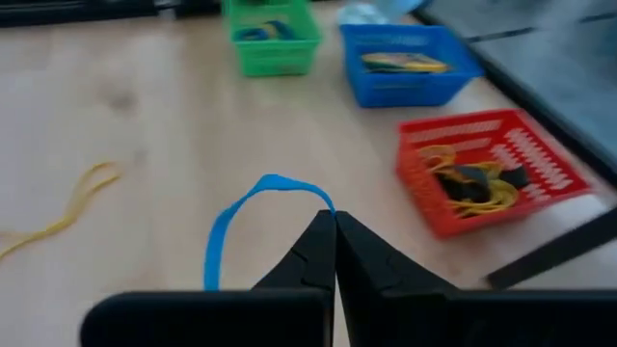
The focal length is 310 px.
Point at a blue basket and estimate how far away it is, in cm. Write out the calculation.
Position in the image: (382, 90)
Opposite edges: (345, 66), (477, 66)
Size in the image = 477 - 345 = 132 px
Real size ~ 16.1 cm
Depth = focal length * real size / size in the image = 310 * 16.1 / 132 = 37.8 cm
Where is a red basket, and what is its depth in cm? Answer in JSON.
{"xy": [492, 135], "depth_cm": 35.6}
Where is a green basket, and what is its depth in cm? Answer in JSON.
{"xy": [275, 57], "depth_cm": 39.3}
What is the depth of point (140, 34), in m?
0.45
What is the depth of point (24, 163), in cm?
29.8
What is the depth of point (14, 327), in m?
0.22
